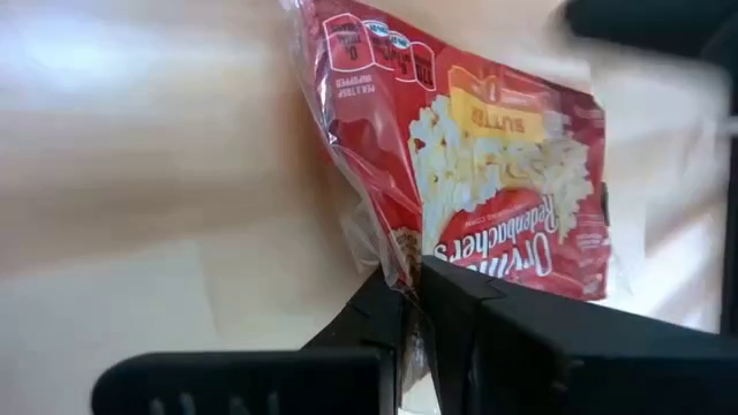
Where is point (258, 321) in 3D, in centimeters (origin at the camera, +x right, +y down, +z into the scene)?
(-3.5, 3.4, 11.4)

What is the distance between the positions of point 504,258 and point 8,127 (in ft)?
0.452

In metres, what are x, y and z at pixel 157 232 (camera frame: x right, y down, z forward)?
(-0.054, 0.005, 0.094)

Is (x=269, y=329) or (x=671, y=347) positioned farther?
(x=269, y=329)

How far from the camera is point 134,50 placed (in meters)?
0.088

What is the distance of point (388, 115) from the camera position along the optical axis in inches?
3.98

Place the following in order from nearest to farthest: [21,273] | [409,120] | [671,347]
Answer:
[671,347], [21,273], [409,120]

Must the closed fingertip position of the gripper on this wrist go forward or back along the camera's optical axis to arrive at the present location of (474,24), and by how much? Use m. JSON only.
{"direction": "forward", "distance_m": 0.055}

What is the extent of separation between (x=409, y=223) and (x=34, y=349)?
91 mm

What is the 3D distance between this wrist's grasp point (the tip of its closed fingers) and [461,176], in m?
0.037

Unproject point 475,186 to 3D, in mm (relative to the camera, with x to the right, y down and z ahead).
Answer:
(35, -8, 125)

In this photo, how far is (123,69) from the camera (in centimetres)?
8.7

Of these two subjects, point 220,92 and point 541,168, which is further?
point 541,168

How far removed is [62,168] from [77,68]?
0.022m

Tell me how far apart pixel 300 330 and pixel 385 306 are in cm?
6.1

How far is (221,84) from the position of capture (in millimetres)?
102

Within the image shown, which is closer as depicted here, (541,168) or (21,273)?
(21,273)

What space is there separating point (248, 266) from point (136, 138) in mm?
45

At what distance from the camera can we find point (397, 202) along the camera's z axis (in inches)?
3.96

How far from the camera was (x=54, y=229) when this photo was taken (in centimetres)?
8.1

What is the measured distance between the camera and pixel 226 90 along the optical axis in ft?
0.337

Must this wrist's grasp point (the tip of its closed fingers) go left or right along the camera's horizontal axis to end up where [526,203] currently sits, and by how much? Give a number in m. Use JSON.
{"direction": "right", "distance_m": 0.048}

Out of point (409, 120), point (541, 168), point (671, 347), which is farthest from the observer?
point (541, 168)

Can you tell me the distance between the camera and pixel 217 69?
100 mm

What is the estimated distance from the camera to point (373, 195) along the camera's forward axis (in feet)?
0.324

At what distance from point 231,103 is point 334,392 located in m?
0.090

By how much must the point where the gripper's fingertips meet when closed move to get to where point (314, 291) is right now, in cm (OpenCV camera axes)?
(-3.0, 0.8, 1.6)
